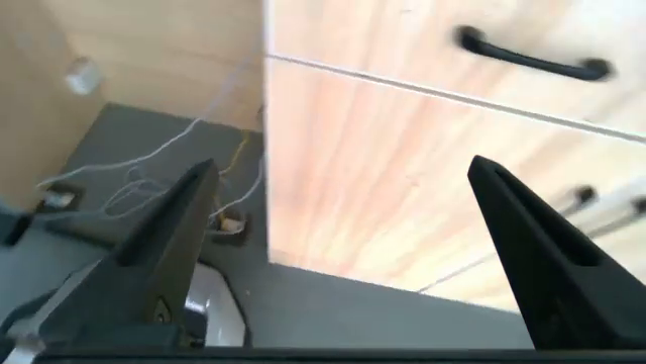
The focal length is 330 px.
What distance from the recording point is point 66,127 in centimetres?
107.3

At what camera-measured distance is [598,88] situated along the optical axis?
29.9cm

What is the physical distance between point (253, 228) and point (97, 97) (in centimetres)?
74.5

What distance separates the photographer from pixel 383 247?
28.69 inches

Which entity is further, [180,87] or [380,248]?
[180,87]

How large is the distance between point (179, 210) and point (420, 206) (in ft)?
1.616

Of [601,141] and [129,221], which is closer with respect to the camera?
[601,141]

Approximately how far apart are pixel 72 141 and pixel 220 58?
1.977 ft

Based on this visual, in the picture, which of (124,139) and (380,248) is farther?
(124,139)

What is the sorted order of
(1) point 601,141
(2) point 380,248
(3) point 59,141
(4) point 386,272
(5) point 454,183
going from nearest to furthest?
(1) point 601,141 → (5) point 454,183 → (2) point 380,248 → (4) point 386,272 → (3) point 59,141

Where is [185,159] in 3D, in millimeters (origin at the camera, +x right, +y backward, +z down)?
(-479, -1150, -76)

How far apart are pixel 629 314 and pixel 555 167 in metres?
0.405

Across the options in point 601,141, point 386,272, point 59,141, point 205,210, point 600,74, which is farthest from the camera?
point 59,141

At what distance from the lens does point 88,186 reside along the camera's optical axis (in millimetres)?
1084

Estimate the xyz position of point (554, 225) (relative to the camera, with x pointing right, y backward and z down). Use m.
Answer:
(0.063, -0.089, 0.012)

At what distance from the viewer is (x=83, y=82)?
42.04 inches

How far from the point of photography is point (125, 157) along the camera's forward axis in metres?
1.133

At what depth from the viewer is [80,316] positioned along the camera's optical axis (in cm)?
6.2

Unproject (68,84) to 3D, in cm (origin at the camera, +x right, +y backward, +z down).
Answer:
(-80.8, -104.2, -30.7)

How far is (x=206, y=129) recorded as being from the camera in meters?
1.198

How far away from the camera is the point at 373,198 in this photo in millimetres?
546

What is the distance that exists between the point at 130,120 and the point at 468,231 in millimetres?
1166

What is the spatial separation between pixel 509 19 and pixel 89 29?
1135 millimetres
